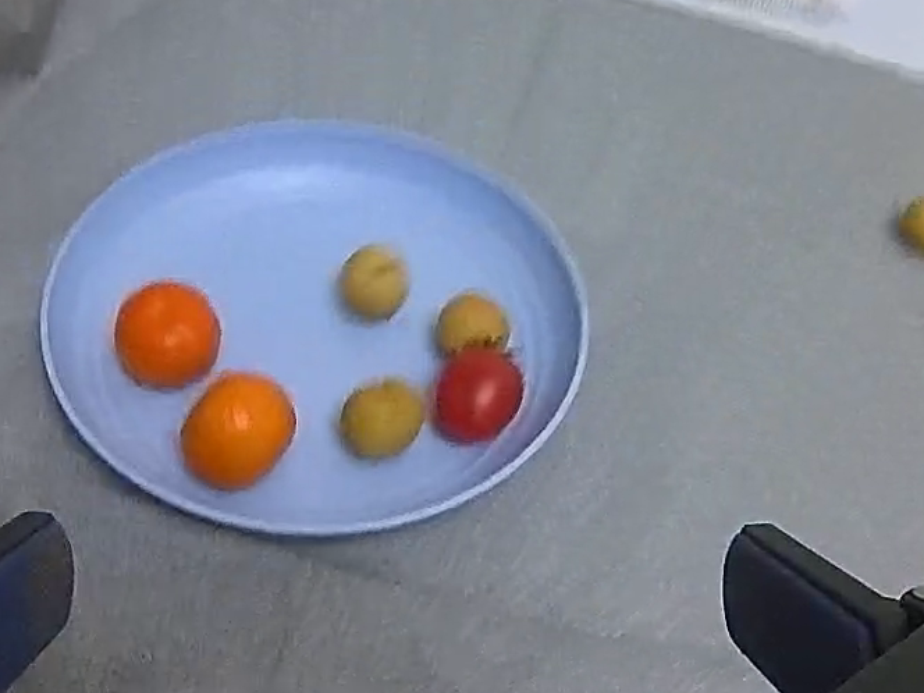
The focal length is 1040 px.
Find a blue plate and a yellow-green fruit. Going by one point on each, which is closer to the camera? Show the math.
Blue plate: pixel (258, 213), depth ≈ 42.3 cm
Yellow-green fruit: pixel (381, 415), depth ≈ 33.8 cm
Comparison: 33.8 < 42.3
Closer: yellow-green fruit
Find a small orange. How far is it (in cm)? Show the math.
Location: (235, 433)
Edges: (200, 479), (273, 382)
Span in pixels = sqrt((273 - 200)^2 + (479 - 382)^2) = 121 px
Actual span ≈ 3.9 cm
Depth = focal length * actual span / span in pixels = 1040 * 3.9 / 121 = 33.5 cm
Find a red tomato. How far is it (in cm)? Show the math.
Location: (482, 390)
Edges: (478, 347), (478, 441)
Span in pixels = 441 - 347 = 94 px
Actual span ≈ 3.2 cm
Depth = focal length * actual span / span in pixels = 1040 * 3.2 / 94 = 35.4 cm
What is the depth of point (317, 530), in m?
0.31
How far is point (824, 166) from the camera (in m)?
0.48
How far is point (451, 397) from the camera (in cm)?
34.9
